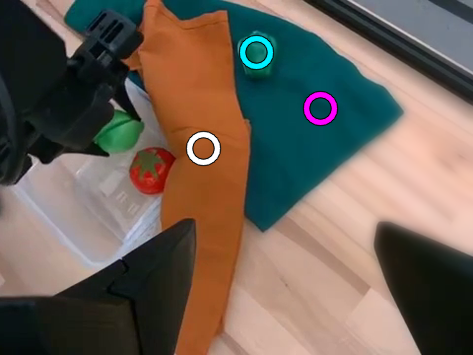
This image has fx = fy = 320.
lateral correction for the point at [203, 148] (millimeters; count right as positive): -59
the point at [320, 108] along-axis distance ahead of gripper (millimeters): 306
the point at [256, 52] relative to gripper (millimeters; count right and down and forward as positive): [-7, -65, +322]
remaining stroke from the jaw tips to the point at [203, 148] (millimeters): 204
